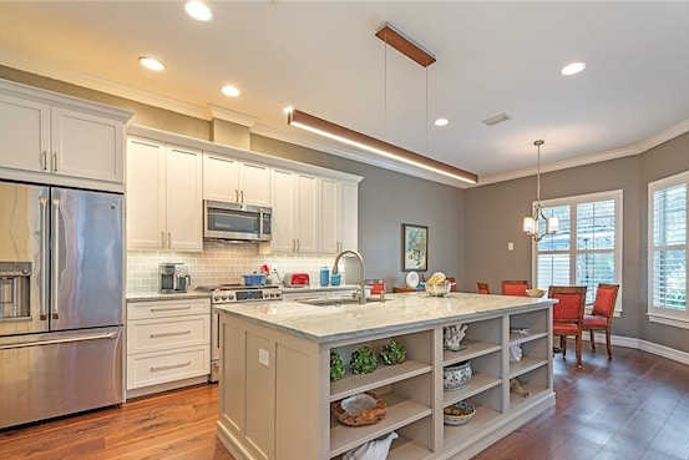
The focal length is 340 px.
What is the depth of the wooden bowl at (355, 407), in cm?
183.5
